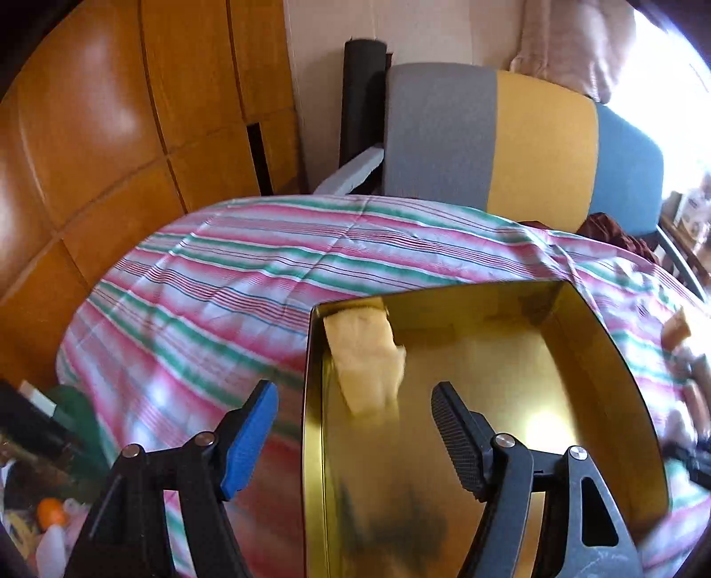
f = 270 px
Find a black upright post. Give the pixel, then the depth in centimetres.
<362, 97>, 78.6 cm
Where in the image can you see the chair?
<525, 142>
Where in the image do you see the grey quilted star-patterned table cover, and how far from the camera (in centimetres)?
Grey quilted star-patterned table cover not visible
Does the camera see the spot at <472, 481> at a greater distance than the spot at <436, 269>? Return a boolean.
False
